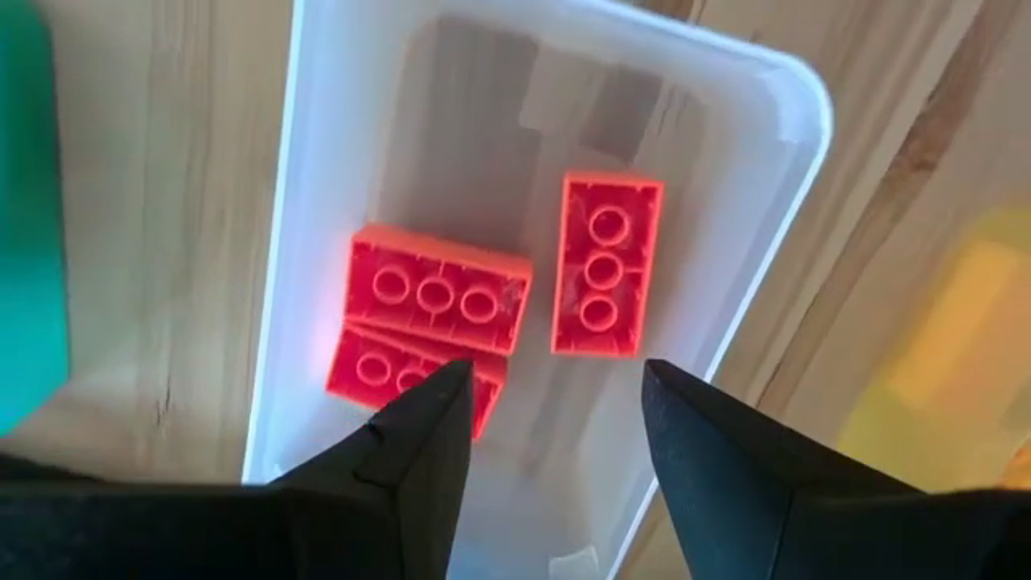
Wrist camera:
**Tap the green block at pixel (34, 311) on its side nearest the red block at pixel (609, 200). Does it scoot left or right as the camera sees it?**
left

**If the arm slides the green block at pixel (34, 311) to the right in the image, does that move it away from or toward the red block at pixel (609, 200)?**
toward

